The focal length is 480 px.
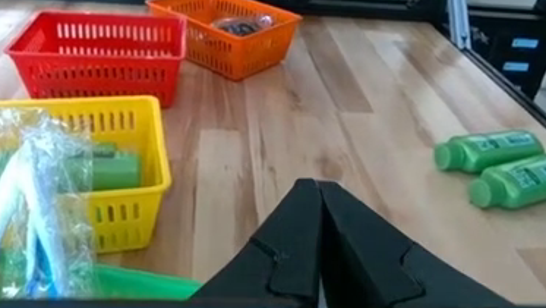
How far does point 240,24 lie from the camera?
0.547 m

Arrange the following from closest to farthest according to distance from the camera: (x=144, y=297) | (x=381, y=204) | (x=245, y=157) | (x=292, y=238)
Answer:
1. (x=292, y=238)
2. (x=144, y=297)
3. (x=381, y=204)
4. (x=245, y=157)

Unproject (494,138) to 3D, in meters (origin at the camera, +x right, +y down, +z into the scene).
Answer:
(0.193, -0.014, 0.413)

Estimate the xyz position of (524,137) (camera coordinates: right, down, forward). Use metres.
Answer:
(0.226, -0.015, 0.423)

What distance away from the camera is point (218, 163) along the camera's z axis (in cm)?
39.1

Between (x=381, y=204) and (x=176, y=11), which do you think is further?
(x=176, y=11)

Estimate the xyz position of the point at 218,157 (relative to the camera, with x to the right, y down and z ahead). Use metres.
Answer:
(-0.045, 0.003, 0.399)

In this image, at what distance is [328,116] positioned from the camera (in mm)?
475

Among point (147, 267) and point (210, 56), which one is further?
point (210, 56)

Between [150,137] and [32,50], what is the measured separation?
201mm

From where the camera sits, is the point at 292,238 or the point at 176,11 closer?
the point at 292,238

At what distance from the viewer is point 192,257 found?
1.003 ft

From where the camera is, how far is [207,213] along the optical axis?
34.1 cm

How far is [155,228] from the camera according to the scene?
32.3 centimetres

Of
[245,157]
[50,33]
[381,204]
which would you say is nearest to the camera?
[381,204]

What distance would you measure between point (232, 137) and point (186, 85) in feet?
0.359

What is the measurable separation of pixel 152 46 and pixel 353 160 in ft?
0.838

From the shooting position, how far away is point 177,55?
484mm

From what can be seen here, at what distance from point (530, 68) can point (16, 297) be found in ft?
2.813

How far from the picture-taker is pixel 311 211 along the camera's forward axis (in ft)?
0.289

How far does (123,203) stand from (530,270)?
10.58 inches

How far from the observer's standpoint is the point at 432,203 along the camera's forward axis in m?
0.374

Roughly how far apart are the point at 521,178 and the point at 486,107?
176 mm
